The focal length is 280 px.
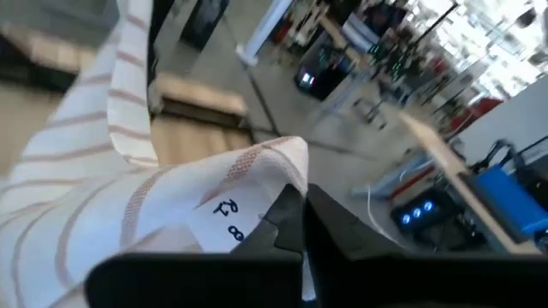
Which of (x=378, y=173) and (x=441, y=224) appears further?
(x=378, y=173)

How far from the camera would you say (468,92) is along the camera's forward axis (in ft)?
14.802

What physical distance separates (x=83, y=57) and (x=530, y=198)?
294.8cm

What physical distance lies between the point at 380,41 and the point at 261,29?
1.686 meters

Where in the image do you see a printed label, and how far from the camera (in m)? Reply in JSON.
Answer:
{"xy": [216, 224], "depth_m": 0.117}

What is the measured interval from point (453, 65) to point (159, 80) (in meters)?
5.173

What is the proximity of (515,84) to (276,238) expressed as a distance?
18.809ft

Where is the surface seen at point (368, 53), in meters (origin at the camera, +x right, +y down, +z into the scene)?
(1.237, -1.336, 3.626)

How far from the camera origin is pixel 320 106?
3.927 m

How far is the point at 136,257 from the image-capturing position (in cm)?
3.5

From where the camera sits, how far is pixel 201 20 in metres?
2.728

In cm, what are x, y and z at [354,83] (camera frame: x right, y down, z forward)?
(111.6, -100.6, 388.2)

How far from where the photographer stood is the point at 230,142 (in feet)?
2.603

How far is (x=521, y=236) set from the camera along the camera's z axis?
2054mm

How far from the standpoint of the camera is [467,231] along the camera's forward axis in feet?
8.955

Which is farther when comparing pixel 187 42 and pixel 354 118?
pixel 354 118

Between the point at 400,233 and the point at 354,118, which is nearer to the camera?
the point at 400,233

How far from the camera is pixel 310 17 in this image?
4303mm
